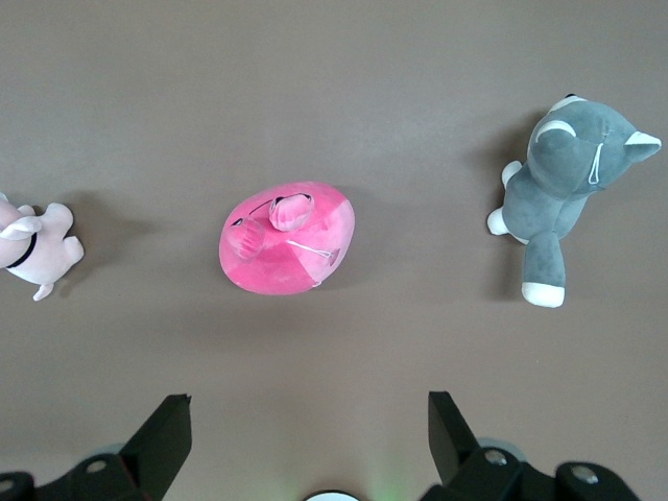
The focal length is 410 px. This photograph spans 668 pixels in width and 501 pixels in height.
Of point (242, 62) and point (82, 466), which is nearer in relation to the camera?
point (82, 466)

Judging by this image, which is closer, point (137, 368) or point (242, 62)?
point (242, 62)

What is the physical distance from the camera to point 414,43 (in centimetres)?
57.6

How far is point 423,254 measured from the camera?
62.6 cm

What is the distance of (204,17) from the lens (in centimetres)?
57.3

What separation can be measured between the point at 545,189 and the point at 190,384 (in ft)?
2.000

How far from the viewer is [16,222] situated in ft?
1.575

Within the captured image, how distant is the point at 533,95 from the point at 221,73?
0.457m

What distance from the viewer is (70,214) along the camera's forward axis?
60.7 centimetres

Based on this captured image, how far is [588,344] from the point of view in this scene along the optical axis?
648mm

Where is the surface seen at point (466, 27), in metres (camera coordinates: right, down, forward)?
(0.185, -0.321, 0.572)

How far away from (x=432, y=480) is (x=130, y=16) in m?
0.875

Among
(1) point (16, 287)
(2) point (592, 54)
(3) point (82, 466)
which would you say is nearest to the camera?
(3) point (82, 466)

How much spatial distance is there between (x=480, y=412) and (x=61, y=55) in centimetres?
85.3

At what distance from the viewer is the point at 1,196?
1.688ft

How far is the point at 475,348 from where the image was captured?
2.137ft

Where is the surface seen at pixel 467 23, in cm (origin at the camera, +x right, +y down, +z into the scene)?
(18.6, -32.6, 57.1)

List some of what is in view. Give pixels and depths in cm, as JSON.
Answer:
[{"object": "pink toy", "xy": [287, 238], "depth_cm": 47.2}]
